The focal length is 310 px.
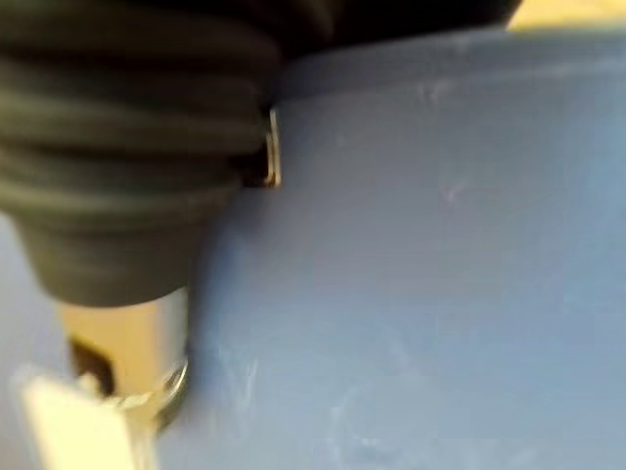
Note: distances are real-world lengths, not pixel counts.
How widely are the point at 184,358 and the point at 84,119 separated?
10.0 centimetres

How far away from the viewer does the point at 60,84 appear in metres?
0.09

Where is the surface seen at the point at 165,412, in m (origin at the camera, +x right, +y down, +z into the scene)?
(-0.057, 0.070, 0.133)

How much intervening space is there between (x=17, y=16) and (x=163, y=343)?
11.3 centimetres

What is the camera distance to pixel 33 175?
0.08 metres

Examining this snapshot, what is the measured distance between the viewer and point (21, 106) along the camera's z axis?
85mm

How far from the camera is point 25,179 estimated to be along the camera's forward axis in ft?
0.24

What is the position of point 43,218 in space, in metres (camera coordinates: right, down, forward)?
(-0.066, -0.008, 0.080)

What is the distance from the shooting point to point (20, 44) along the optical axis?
0.07m

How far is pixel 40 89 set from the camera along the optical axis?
0.09 meters

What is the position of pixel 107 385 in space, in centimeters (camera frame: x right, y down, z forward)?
(-7.7, 5.5, 12.5)

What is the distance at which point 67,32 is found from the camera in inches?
3.38

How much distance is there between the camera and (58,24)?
84 mm

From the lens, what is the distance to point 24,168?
74 mm
